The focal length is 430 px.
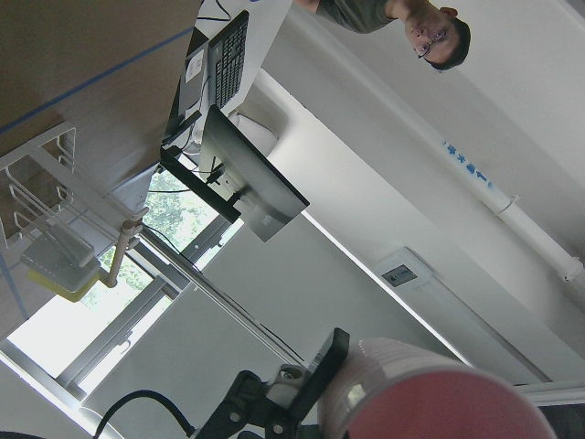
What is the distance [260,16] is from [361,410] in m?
1.220

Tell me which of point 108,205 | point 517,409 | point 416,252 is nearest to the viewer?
point 517,409

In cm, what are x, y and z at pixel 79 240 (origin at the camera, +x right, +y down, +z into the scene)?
(-27.6, 2.4, 55.0)

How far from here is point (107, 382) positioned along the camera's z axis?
2.195 m

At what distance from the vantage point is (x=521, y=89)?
235.4cm

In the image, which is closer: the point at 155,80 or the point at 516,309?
the point at 155,80

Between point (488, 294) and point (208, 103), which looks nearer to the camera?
point (208, 103)

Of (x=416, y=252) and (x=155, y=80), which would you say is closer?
(x=155, y=80)

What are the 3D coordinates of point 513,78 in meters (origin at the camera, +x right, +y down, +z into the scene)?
(1.215, -0.792, 2.336)

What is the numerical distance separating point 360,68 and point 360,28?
68.1 centimetres

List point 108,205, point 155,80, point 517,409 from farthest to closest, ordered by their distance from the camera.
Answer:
1. point 155,80
2. point 108,205
3. point 517,409

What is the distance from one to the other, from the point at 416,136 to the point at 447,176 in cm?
29.8

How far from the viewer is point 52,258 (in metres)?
0.575

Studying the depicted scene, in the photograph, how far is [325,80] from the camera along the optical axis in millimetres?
2404

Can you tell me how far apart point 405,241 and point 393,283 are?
0.376 meters

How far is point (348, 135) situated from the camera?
2.344 meters

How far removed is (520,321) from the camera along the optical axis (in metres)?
2.475

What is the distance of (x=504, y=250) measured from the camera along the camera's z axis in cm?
244.9

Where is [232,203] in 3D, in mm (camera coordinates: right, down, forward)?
(-170, -52, 1200)

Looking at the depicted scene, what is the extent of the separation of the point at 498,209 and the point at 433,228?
1.369ft

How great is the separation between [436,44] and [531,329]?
5.865ft

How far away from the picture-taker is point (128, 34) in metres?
0.559

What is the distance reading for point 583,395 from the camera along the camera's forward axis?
2.434ft
